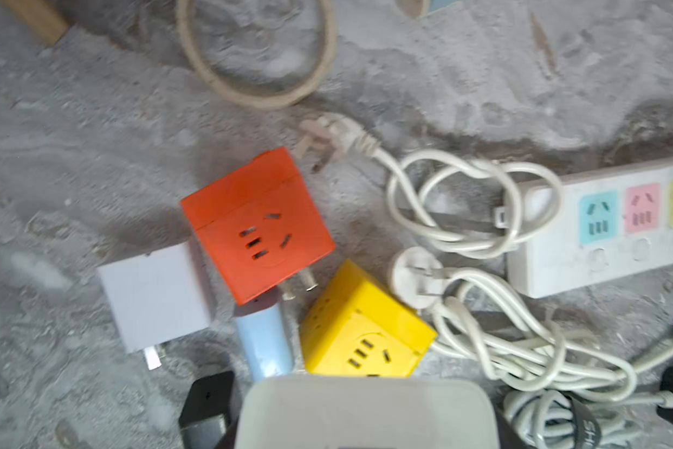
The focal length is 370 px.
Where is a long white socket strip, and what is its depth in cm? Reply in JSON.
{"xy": [651, 215], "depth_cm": 28.5}
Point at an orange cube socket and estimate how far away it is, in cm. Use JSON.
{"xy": [253, 217], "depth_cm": 18.6}
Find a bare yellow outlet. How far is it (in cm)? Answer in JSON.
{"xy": [361, 334], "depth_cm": 20.9}
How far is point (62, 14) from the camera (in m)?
0.205
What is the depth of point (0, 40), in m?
0.200
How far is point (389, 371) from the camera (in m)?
0.217
